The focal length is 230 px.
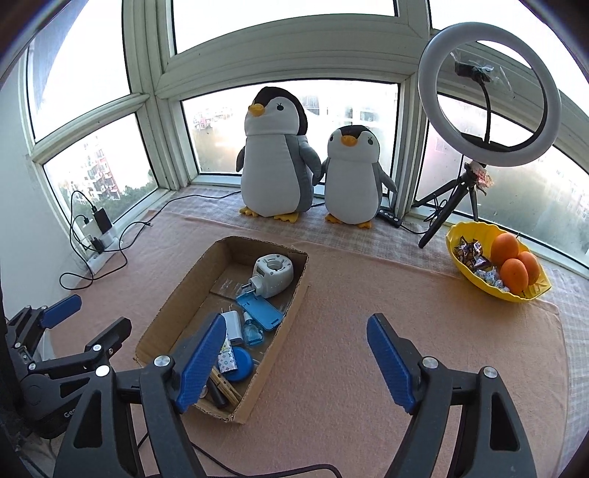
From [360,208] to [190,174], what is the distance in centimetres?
59.4

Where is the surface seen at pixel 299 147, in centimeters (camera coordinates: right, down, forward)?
(0.8, -22.2, 43.3)

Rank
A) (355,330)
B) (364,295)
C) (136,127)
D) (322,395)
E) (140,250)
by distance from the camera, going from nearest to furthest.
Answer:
1. (322,395)
2. (355,330)
3. (364,295)
4. (140,250)
5. (136,127)

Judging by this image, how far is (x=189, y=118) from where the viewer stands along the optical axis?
581 mm

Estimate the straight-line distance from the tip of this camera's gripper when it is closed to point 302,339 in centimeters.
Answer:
19.7

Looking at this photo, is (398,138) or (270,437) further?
(398,138)

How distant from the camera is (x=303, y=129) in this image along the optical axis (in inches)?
16.79

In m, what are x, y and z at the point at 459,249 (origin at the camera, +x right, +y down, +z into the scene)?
(0.316, -0.011, 0.356)

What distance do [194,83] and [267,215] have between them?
0.43 metres

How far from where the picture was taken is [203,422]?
218mm

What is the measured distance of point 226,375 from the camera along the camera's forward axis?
0.25 metres

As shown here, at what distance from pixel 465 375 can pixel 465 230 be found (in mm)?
468

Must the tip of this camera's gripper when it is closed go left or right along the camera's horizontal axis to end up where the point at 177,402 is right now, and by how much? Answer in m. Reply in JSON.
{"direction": "left", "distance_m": 0.040}

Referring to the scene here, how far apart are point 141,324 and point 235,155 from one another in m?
0.54

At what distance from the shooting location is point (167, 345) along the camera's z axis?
28.6 centimetres

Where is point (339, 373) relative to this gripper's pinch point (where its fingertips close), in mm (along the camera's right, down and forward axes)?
(57, 119, 137)

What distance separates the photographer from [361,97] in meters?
0.39

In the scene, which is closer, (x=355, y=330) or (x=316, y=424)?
(x=316, y=424)

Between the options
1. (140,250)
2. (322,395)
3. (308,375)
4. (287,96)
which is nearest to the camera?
(322,395)

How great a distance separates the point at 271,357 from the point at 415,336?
8.26 inches

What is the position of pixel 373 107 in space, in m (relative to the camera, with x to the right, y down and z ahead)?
(0.168, -0.320, 0.396)

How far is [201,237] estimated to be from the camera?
19.43 inches

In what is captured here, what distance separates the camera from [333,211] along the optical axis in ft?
1.57

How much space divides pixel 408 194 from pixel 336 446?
1.630ft

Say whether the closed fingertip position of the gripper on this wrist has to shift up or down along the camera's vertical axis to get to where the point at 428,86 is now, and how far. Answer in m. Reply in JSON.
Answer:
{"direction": "up", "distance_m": 0.277}

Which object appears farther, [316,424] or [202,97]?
[202,97]

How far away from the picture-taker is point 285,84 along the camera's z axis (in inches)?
16.54
